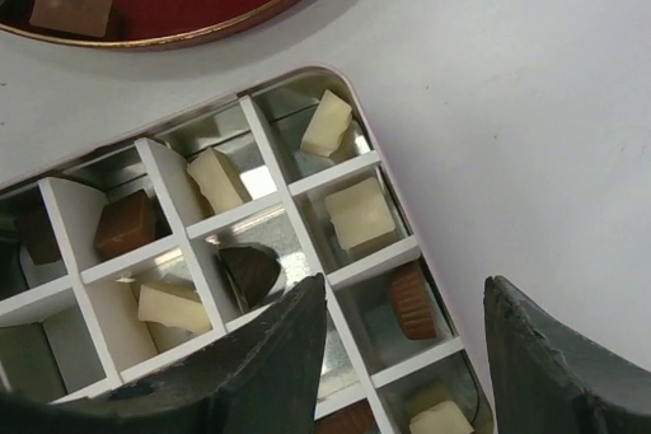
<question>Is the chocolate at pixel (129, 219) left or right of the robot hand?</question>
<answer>Left.</answer>
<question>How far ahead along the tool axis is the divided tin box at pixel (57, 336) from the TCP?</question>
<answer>About 4.1 centimetres along the axis.</answer>
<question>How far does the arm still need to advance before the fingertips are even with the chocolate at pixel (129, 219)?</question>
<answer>7.3 centimetres ahead.</answer>
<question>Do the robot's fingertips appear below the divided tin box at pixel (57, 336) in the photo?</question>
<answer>No.</answer>
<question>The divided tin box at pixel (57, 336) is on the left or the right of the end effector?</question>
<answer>Confirmed: left.</answer>
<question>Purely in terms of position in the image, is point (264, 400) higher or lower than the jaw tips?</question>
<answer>Point (264, 400) is lower in the image.</answer>
